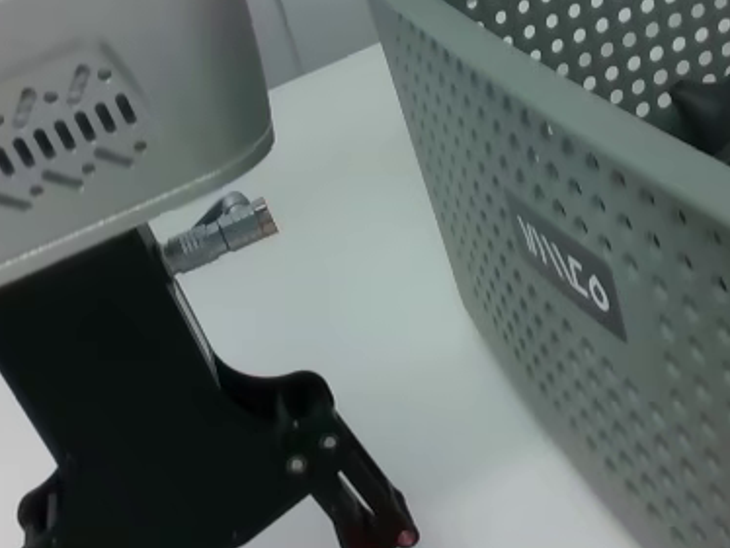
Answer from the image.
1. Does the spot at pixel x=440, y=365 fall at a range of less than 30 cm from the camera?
No
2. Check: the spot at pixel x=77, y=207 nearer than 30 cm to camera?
Yes
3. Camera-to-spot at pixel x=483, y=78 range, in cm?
~29.0 cm
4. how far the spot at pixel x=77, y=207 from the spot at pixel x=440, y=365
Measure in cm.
~24.6 cm
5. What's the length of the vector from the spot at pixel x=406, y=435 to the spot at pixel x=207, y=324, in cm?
~13.0 cm
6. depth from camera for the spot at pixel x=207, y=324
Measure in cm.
~51.0 cm
